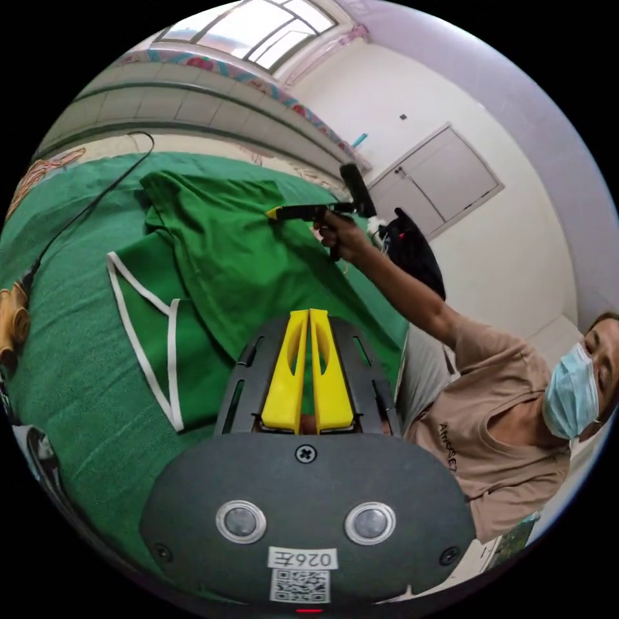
Is the camera more than 2 centimetres away from point (397, 443)?

Yes.

Is the camera more than 80 centimetres away from point (333, 160)?

Yes.

Is the camera more than 9 centimetres away from point (192, 301)?

Yes.

Is the camera more than 70 centimetres away from point (380, 324)?

No.

Is the camera more than 30 centimetres away from point (296, 234)?

Yes.

Is the camera more than 510 centimetres away from point (394, 165)?

No.

What distance is point (200, 281) from the camera at? Answer in a sentence.

Relative to the camera, point (200, 281) sits at a depth of 20.9 centimetres.

